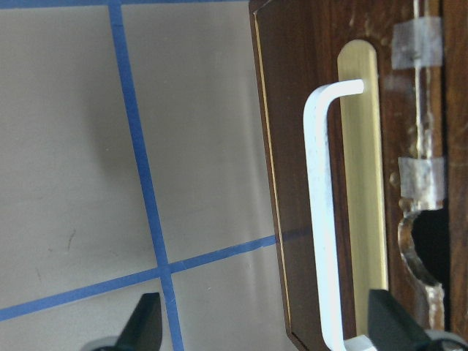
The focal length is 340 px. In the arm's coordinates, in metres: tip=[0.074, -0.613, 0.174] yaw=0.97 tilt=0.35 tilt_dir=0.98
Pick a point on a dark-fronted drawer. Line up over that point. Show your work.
Dark-fronted drawer: pixel (292, 146)
Spot straight below the gripper: (187, 219)
Gap right in the image ≈ 0.080 m
Gap up in the image ≈ 0.068 m
Image right, in the arm's axes = (cos(yaw), sin(yaw)) = (cos(0.97), sin(0.97)) = (0.565, 0.825)
Image up, in the arm's axes = (-sin(yaw), cos(yaw)) = (-0.825, 0.565)
Move = gap right × image right + gap up × image up = 0.080 × (0.565, 0.825) + 0.068 × (-0.825, 0.565) = (-0.011, 0.104) m
Target = tip + move = (0.074, -0.613) + (-0.011, 0.104) = (0.063, -0.509) m
Distance to move = √((-0.011)² + 0.104²) = 0.105 m
Already lined up (within 0.02 m)? 0.105 ≥ 0.02, so no
